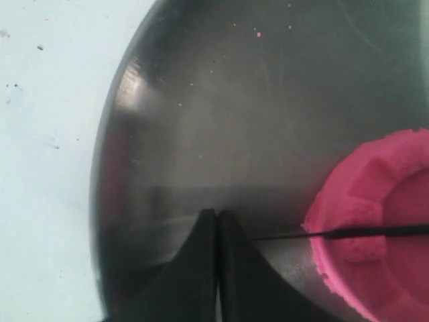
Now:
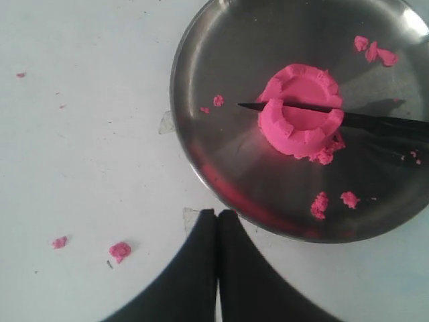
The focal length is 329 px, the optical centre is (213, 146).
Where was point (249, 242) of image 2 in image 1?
on the gripper
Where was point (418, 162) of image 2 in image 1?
out of view
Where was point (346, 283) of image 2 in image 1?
out of view
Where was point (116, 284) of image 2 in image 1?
out of view
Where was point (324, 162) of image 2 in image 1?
out of view
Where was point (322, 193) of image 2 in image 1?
out of view
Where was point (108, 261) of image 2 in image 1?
out of view
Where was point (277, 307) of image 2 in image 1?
on the gripper
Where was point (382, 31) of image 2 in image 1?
out of view
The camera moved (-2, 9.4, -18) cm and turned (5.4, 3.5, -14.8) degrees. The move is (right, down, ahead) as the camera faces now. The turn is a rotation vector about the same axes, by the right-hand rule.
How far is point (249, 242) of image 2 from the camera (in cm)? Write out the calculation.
Same point in image 1: it moves with the camera, so can't triangulate
Estimated depth ≈ 9.2 cm
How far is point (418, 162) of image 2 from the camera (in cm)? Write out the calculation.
Same point in image 1: out of view, so can't triangulate
Estimated depth ≈ 29.9 cm
